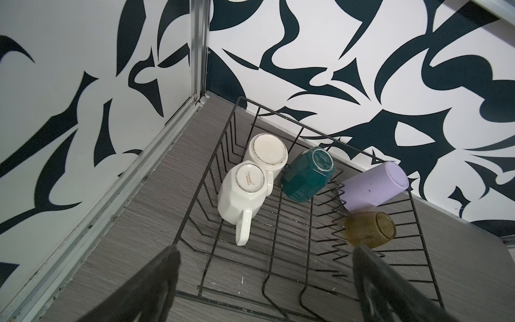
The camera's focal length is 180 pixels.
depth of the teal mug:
13.5 inches.
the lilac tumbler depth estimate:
15.0 inches.
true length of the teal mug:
5.0 inches.
